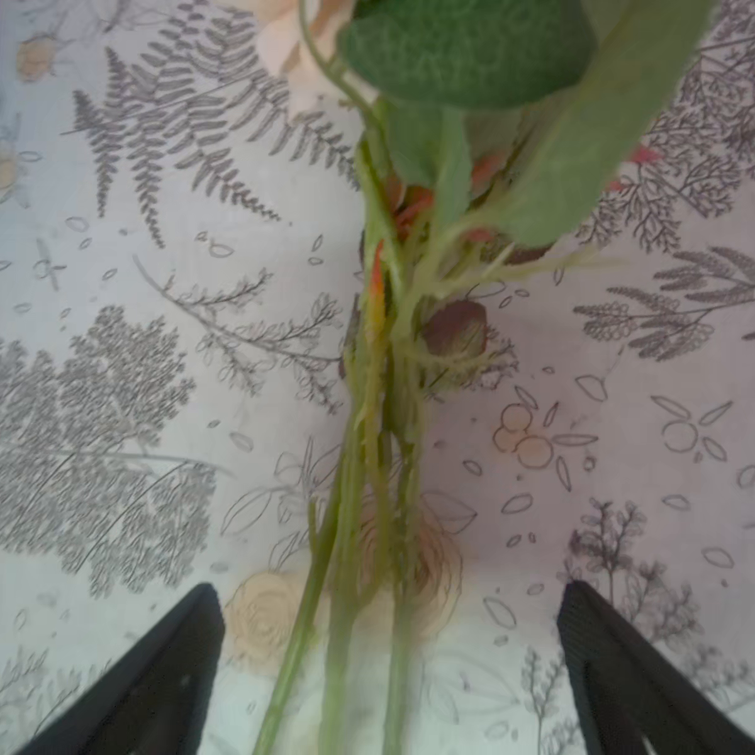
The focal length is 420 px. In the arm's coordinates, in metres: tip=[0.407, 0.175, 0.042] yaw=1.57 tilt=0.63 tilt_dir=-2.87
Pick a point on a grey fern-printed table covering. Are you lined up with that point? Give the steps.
Grey fern-printed table covering: pixel (723, 441)
Going straight down, the gripper lands at: (413, 572)
Gap right in the picture ≈ 0.082 m
Gap up in the picture ≈ 0.036 m
Picture right, in the arm's axes = (cos(yaw), sin(yaw)) = (cos(1.57), sin(1.57)) = (0.001, 1.000)
Picture up, in the arm's axes = (-sin(yaw), cos(yaw)) = (-1.000, 0.001)
Move = gap right × picture right + gap up × picture up = 0.082 × (0.001, 1.000) + 0.036 × (-1.000, 0.001) = (-0.036, 0.082) m
New position = tip + move = (0.407, 0.175) + (-0.036, 0.082) = (0.371, 0.257) m
Distance to move = √((-0.036)² + 0.082²) = 0.090 m
Lined up (within 0.02 m)? 0.090 ≥ 0.02, so no
